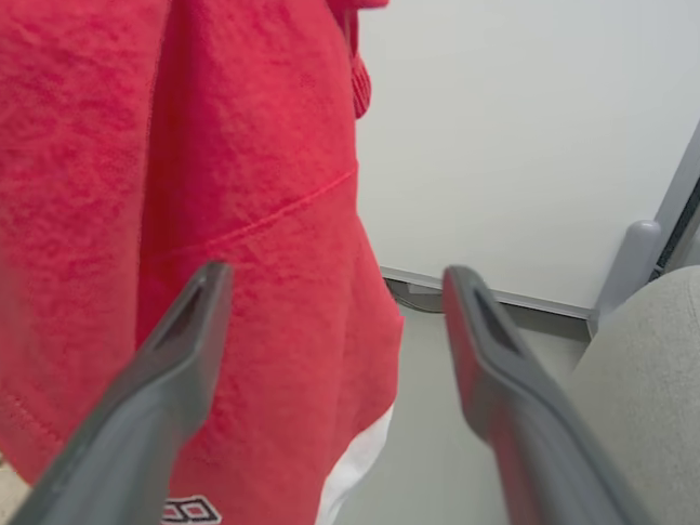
Question: What is the distance between the camera and the point at 452,92? (Unit: centimeters)
Answer: 65.3 cm

Question: How far is the point at 215,100 from me, looking through this camera? (Unit: centimeters)
Answer: 10.5 cm

Question: Determine the distance from the point at 126,409 to the point at 325,132. (Unit: centimeters)
Answer: 7.3 cm

Question: Not the pixel distance, the real one: how far is the point at 215,100 from the point at 452,92? (Unit: centimeters)
Answer: 59.6 cm

Question: How far does the point at 325,132 lie from the point of view of this shot? (Unit: centimeters)
Answer: 11.8 cm

Question: dist the point at 368,185 to the point at 327,325? (Unit: centimeters)
Answer: 63.3 cm

Question: What's the depth of the point at 327,325 in this frame? (Unit: centimeters)
Answer: 13.3 cm

